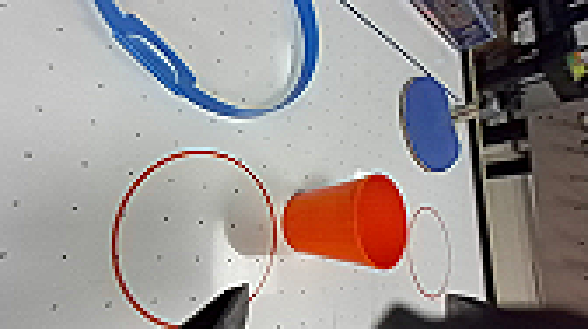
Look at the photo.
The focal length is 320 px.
Camera distance of the object at <218, 61>? Answer in a sentence.
Answer: The range from the camera to the object at <218, 61> is 10.1 in.
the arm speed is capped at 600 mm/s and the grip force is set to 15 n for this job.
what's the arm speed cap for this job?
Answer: 600 mm/s
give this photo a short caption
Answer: orange cup between two red rings
I'd like to know the width of the orange cup at <344, 222>. Answer in a sentence.
Answer: The true width of the orange cup at <344, 222> is 2.1 in.
Measure longest side of the orange cup at <344, 222>. Answer in a sentence.
Answer: Physically, the orange cup at <344, 222> is about 3.8 in in length.
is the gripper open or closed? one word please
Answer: open
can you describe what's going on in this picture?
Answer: a pale surface dotted with small dark marks holds an orange cup, with a thin red ring shape on either side of it. there's a curved blue band with a slotted part near the top and a flat blue rounded shape off to the right. dark gripper tips poke in at the bottom, and the background on the right looks cluttered.
